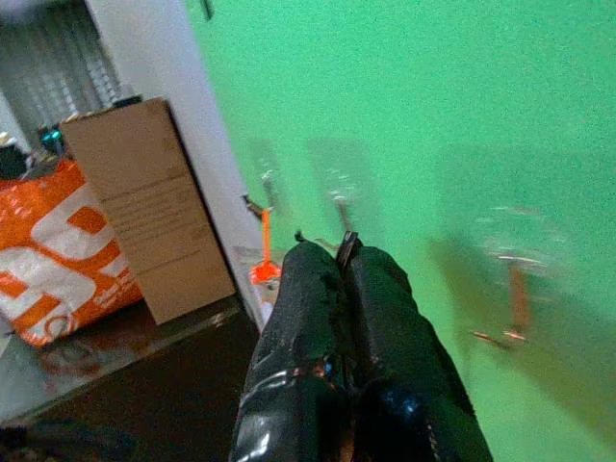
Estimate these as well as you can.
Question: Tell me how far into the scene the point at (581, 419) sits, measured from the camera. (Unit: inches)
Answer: about 4.2 inches

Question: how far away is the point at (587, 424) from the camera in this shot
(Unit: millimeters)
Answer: about 105 millimeters

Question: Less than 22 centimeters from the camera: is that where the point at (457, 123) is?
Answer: yep

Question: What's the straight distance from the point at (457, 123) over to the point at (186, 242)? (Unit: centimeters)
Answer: about 72.6 centimeters

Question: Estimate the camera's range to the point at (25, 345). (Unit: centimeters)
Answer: about 89.2 centimeters

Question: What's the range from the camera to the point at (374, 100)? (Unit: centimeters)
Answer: about 13.4 centimeters

